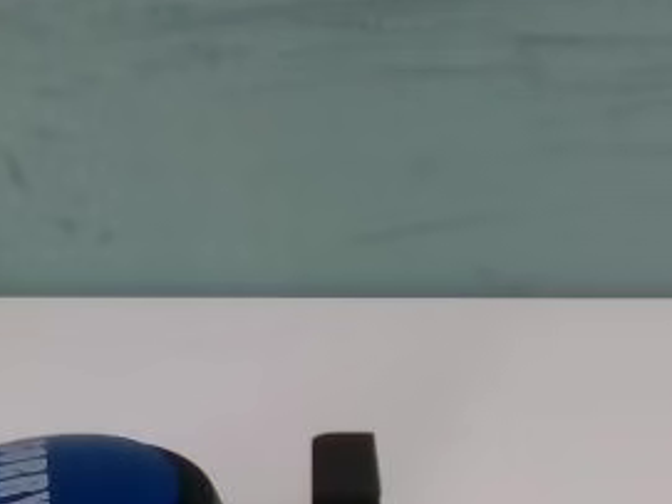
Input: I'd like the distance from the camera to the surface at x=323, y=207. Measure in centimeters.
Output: approx. 51.1 cm
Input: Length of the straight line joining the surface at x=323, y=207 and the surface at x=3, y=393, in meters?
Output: approx. 0.124 m
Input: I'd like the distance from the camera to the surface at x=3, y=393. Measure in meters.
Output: approx. 0.467 m
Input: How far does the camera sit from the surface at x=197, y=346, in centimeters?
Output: approx. 48.9 cm
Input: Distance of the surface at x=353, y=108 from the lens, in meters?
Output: approx. 0.496 m
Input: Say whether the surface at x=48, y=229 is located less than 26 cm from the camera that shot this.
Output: nope
